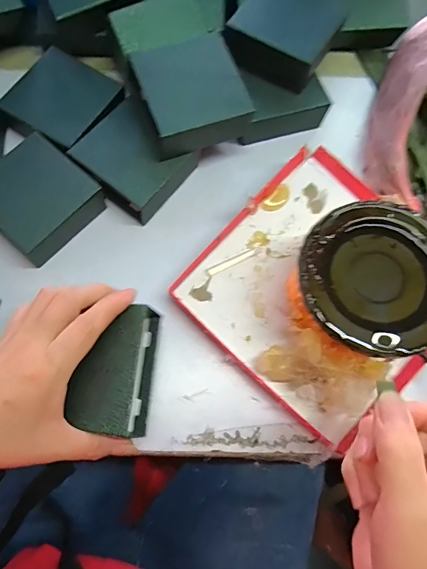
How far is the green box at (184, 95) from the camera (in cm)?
36.3
